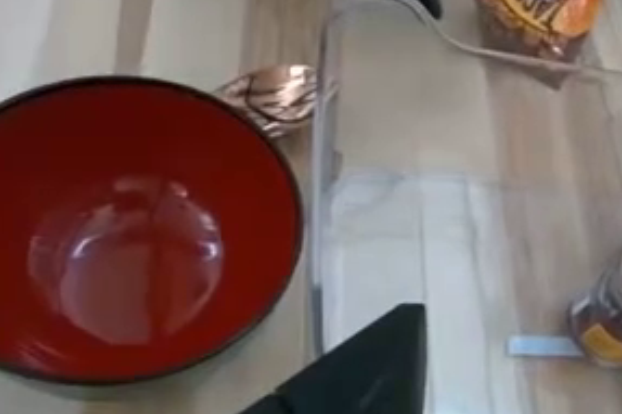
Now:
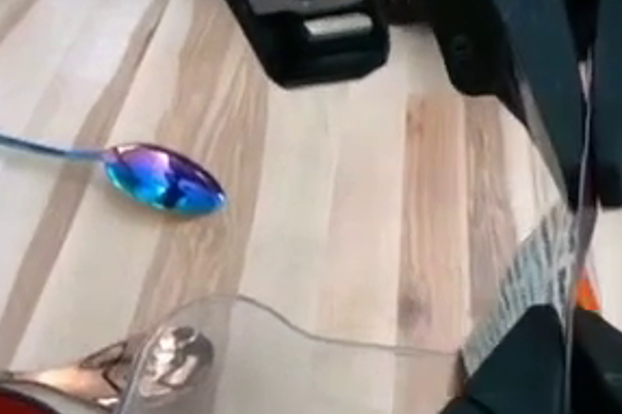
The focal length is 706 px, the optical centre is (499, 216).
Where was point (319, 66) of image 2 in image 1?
moved
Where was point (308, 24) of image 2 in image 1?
out of view
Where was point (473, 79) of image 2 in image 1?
moved
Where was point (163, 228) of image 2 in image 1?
out of view
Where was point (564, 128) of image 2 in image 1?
moved
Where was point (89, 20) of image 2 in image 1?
out of view
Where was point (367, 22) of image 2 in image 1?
out of view
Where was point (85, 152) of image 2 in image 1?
out of view
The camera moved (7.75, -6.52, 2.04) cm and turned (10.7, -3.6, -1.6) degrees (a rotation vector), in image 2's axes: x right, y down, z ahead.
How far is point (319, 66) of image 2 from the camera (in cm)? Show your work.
Same point in image 1: it moved, so can't triangulate
Depth by eye ≈ 20.1 cm
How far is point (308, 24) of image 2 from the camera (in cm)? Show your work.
Same point in image 1: out of view, so can't triangulate
Depth by eye ≈ 19.6 cm
